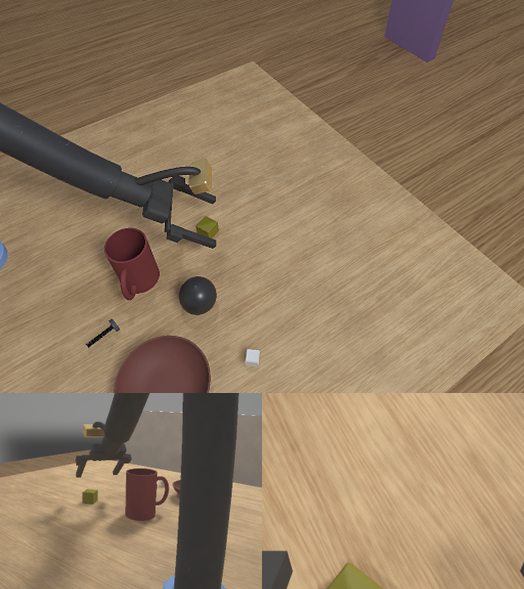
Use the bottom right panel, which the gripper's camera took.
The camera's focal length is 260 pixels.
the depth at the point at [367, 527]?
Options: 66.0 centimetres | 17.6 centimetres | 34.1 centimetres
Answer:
17.6 centimetres
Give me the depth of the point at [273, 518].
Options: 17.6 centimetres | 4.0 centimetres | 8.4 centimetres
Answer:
17.6 centimetres
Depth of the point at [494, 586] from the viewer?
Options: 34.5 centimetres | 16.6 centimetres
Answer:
16.6 centimetres
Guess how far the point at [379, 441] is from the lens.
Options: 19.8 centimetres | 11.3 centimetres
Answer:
19.8 centimetres
